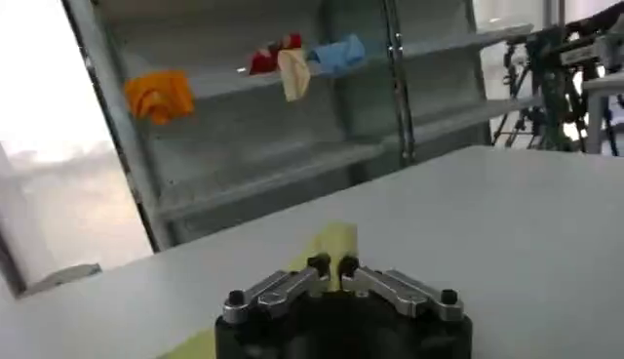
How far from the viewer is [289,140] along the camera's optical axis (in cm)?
154.6

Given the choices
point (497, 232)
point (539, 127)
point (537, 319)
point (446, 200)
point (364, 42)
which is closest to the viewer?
point (537, 319)

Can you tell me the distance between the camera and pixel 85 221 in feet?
4.846

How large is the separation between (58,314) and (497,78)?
2.363 meters

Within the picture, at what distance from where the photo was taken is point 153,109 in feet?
3.238

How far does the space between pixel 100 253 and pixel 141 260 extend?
1.234 metres

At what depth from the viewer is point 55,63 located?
1320 mm

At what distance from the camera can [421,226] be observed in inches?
17.85

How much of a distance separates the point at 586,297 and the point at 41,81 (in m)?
1.797

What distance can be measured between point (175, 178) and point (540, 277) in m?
1.355

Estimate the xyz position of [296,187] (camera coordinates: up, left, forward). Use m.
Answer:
(-0.020, 0.078, 1.559)

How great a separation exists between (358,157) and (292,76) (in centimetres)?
40.4

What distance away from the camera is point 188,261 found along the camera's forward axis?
0.501 metres

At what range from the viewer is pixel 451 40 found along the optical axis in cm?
142.9

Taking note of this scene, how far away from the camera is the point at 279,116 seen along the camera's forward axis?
4.938ft

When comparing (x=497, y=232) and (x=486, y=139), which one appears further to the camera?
(x=486, y=139)

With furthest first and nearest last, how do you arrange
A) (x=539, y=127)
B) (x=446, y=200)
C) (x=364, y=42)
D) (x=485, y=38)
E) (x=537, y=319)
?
(x=539, y=127) → (x=485, y=38) → (x=364, y=42) → (x=446, y=200) → (x=537, y=319)

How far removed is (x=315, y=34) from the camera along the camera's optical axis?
1.518 meters

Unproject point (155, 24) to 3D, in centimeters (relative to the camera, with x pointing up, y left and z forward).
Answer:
(63.1, 62.6, 127.0)

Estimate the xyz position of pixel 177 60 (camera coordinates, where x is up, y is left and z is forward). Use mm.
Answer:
(507, 558, 1323)

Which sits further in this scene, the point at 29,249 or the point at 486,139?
the point at 486,139

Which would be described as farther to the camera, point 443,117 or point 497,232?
point 443,117
